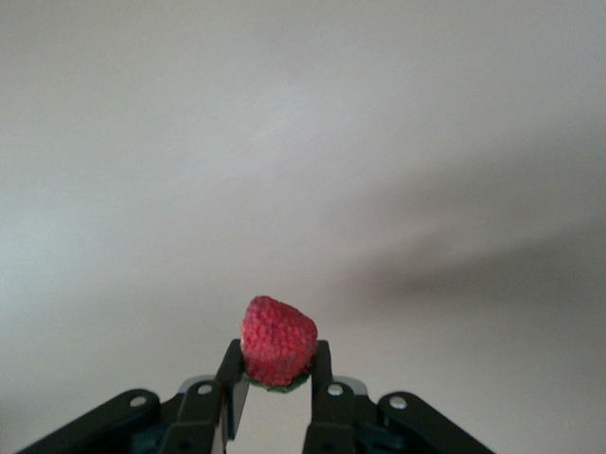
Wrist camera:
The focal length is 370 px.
Query: Can you tell how far the red strawberry seen at column 278, row 344 is from the camera in inches?
Result: approximately 6in
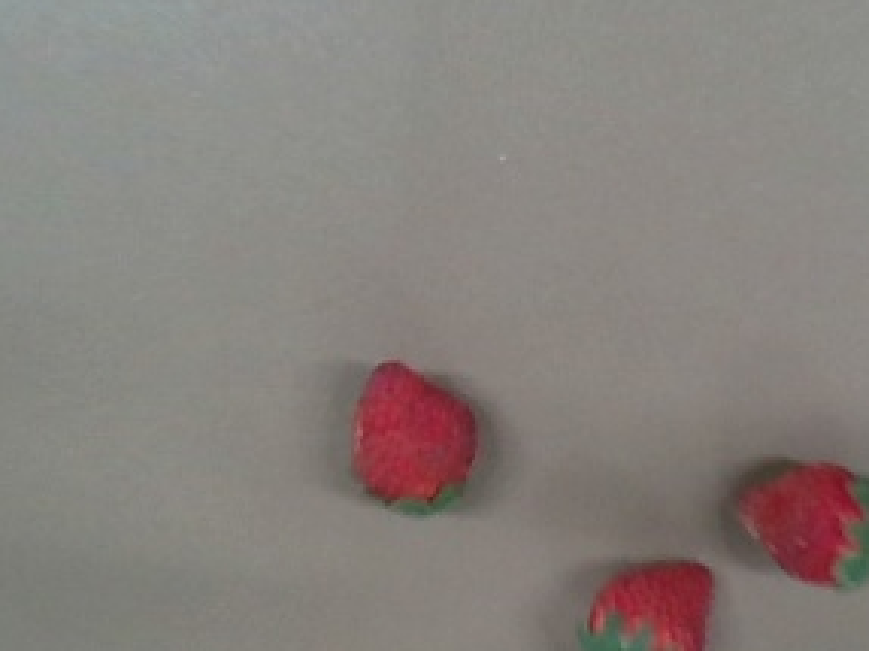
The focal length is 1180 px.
Query: Can you tell how far the red strawberry seen at column 410, row 428 is from the camera in inches?
Result: approximately 11in
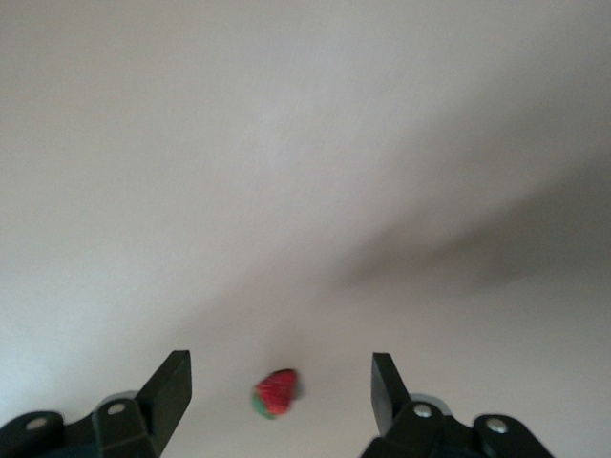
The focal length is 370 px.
Query: Can you tell how far the strawberry seen at column 274, row 391 is from the camera in inches?
Result: approximately 11in
